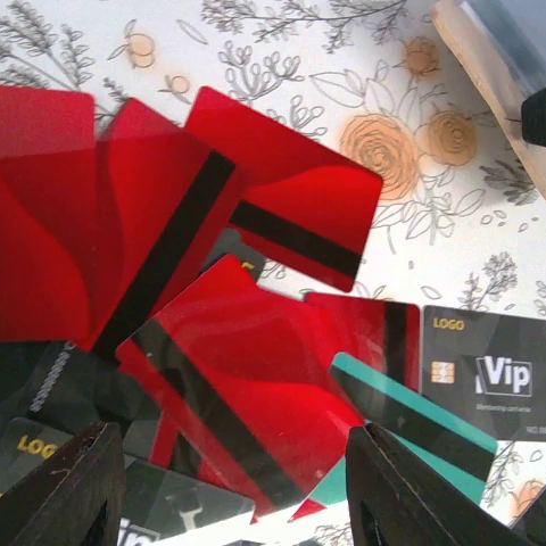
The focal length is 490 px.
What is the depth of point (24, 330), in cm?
15.7
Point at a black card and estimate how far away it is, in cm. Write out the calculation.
Position in the image: (498, 366)
Endpoints: (496, 437), (503, 315)
Apparent size = √((503 - 496)² + (437 - 315)²) = 122 px
Actual size ≈ 5.2 cm
Depth = focal length · actual size / apparent size = 490 · 5.2 / 122 = 20.9 cm
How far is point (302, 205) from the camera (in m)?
0.195
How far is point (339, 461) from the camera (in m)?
0.183
